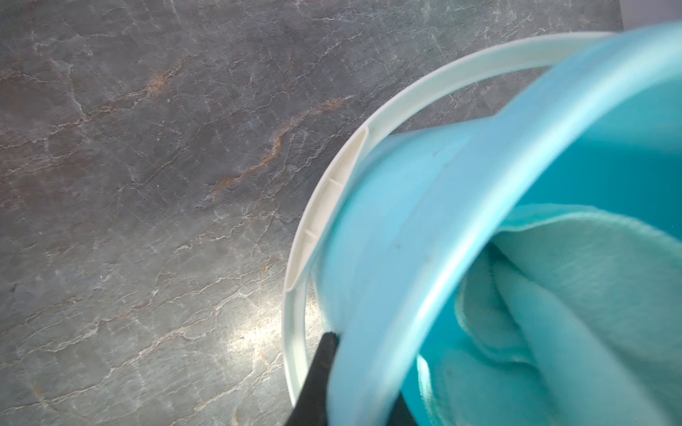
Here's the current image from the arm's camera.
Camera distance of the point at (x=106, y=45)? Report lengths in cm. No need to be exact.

About 21 centimeters.

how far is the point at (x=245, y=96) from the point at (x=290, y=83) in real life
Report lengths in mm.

About 47 millimeters.

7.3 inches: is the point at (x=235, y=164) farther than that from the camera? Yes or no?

Yes.

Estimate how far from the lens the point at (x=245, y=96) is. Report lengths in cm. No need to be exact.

About 24 centimeters.

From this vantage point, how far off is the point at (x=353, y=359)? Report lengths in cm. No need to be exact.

About 6 centimeters.

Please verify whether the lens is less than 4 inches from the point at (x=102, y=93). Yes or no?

No.

